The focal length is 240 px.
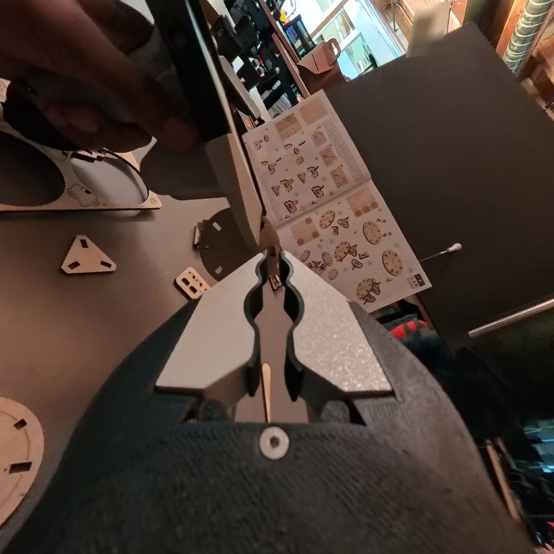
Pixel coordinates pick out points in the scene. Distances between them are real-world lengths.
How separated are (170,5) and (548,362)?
1.357 m

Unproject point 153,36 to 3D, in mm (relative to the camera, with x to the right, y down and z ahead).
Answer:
(-64, -125, 124)

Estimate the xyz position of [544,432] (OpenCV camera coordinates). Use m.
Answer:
(4.773, 2.772, 4.426)

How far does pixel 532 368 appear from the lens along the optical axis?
36.42 inches

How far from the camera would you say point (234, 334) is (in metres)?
0.080

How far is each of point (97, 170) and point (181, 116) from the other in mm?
109

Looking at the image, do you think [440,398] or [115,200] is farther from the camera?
[115,200]

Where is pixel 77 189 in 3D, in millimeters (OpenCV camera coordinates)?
(-135, -59, 163)

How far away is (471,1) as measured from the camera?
2671mm

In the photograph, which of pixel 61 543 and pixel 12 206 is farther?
pixel 12 206

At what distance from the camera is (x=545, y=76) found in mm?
3414

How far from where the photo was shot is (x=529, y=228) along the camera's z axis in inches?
13.67

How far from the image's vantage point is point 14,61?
0.119m

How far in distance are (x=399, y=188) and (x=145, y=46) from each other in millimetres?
368

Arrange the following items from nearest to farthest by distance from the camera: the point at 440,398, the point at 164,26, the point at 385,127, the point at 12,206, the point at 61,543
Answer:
the point at 61,543
the point at 440,398
the point at 164,26
the point at 12,206
the point at 385,127

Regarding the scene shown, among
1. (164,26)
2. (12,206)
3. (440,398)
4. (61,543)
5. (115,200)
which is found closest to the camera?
(61,543)

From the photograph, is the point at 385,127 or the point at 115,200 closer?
the point at 115,200

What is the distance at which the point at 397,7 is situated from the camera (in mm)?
4791

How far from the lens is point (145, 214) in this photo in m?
0.207

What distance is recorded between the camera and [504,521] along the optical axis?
0.145ft

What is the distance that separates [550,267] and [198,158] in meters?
0.471

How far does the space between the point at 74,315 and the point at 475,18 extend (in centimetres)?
480.8

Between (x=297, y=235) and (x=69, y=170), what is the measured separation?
0.282 m
